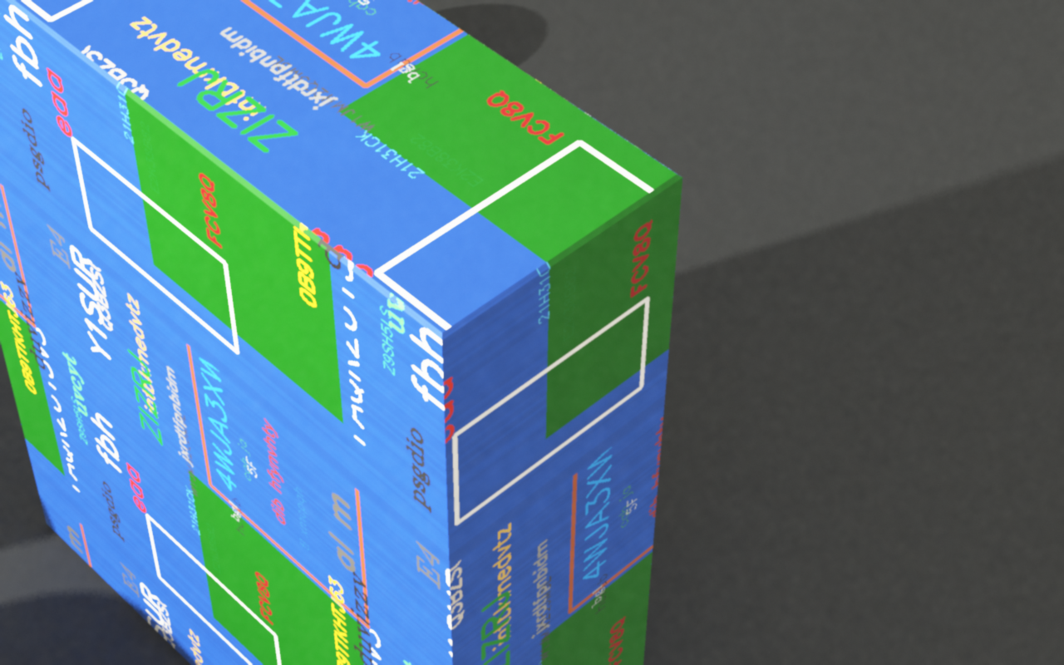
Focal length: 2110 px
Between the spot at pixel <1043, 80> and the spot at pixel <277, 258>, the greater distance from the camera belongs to the spot at pixel <1043, 80>.
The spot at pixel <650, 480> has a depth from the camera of 44 cm.
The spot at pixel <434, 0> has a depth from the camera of 75 cm.
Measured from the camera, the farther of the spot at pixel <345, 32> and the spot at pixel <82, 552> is the spot at pixel <82, 552>.
